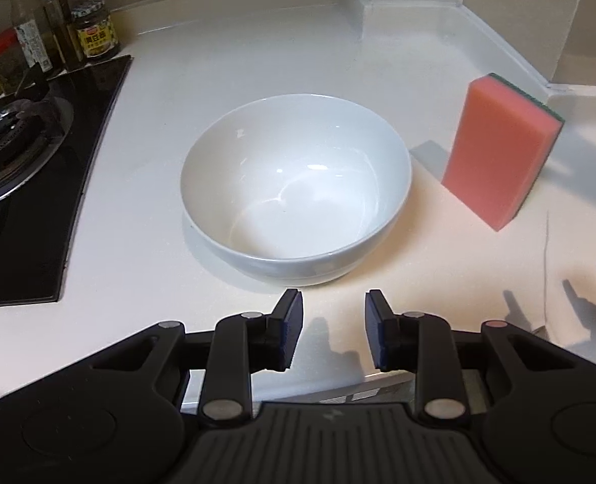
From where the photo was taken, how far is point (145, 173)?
1.156ft

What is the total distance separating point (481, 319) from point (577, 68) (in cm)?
30.9

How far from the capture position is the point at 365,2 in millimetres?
451

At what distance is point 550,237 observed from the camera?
28.0cm

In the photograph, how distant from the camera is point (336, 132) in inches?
11.82

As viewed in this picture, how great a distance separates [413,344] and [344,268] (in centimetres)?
13.5

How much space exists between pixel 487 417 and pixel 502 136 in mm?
240

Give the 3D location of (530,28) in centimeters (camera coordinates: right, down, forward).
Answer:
(26.3, -24.3, 32.0)

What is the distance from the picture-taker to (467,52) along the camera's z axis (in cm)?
45.3

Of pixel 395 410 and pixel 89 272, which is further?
pixel 89 272

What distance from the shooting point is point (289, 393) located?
0.230 meters

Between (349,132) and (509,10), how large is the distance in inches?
11.60

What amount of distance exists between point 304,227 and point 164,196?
0.448 feet

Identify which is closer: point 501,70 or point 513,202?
point 513,202

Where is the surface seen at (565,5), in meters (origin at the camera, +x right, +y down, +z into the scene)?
(0.265, -0.235, 0.251)

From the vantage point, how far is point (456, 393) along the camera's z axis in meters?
0.062

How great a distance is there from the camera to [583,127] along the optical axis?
13.98 inches

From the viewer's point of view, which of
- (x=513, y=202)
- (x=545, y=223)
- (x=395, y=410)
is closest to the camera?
(x=395, y=410)

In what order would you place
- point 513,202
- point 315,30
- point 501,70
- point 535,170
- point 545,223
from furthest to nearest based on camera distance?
point 315,30 → point 501,70 → point 545,223 → point 513,202 → point 535,170

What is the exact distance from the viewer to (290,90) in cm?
41.5

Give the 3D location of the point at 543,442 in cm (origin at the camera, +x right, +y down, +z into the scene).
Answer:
(3.7, 3.3, 4.4)

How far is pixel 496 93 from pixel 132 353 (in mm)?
264
